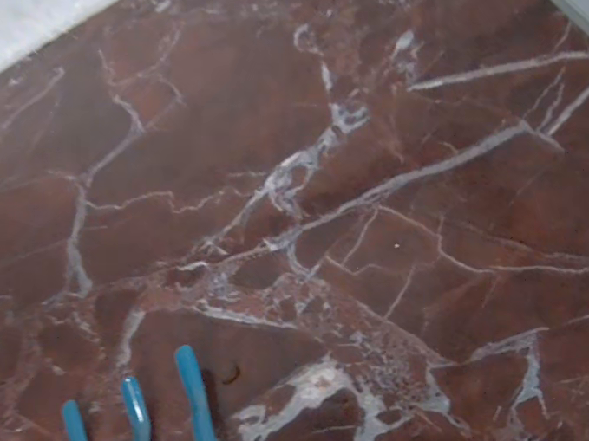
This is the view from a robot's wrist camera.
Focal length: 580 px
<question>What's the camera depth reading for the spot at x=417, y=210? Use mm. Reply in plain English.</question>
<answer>From the lens, the spot at x=417, y=210 is about 284 mm away.</answer>
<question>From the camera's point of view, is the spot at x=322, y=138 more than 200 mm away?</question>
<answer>Yes.</answer>
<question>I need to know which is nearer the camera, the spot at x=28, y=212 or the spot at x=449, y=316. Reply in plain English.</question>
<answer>The nearer to the camera, of the spot at x=28, y=212 and the spot at x=449, y=316, is the spot at x=449, y=316.</answer>
